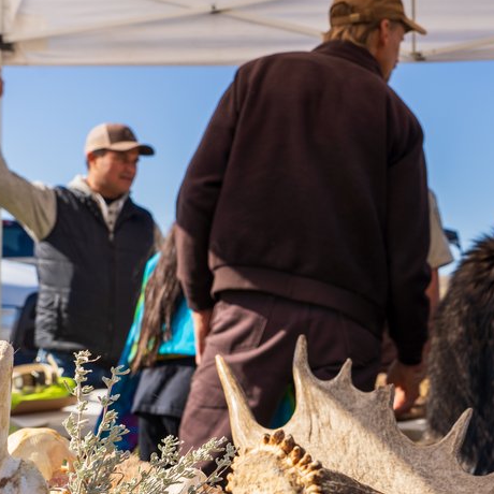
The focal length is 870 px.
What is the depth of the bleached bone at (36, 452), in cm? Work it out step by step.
Edge pixels: (18, 429), (69, 468)
Physical span ≈ 9.5 cm
Apparent span = sqrt((69 - 18)^2 + (468 - 429)^2) = 64 px
Depth = focal length * physical span / apparent span = 870 * 9.5 / 64 = 129.1 cm
